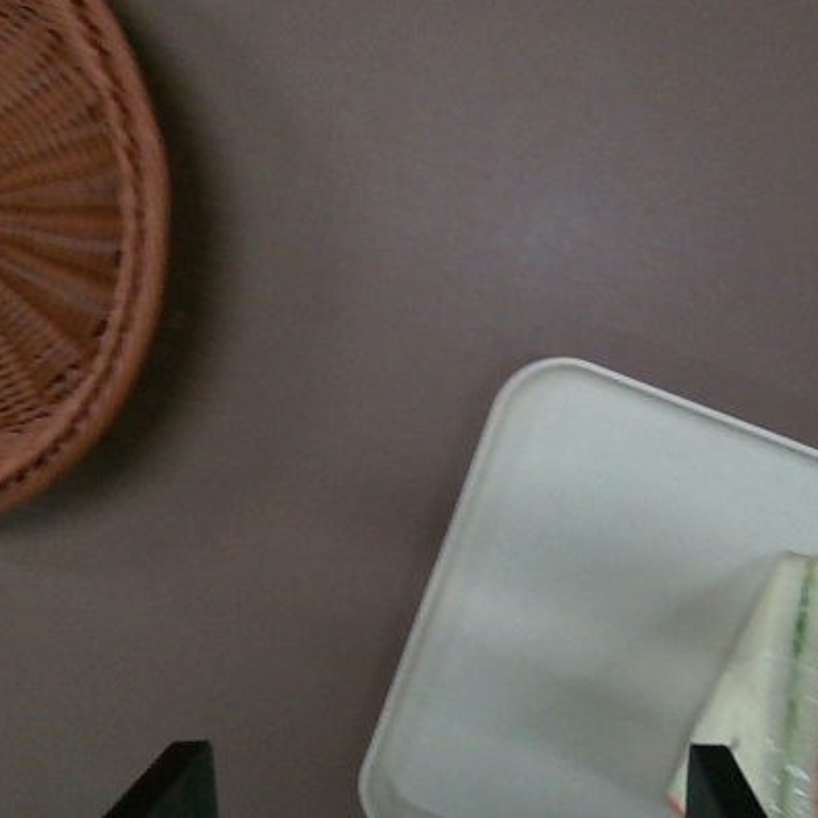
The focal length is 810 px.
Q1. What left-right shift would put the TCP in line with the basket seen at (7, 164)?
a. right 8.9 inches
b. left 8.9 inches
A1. b.

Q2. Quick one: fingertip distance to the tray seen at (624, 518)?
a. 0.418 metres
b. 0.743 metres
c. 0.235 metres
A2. c.

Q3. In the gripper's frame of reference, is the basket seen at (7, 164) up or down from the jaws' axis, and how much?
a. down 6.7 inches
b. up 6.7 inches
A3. b.

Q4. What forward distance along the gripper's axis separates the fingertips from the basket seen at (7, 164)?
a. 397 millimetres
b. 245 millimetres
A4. b.

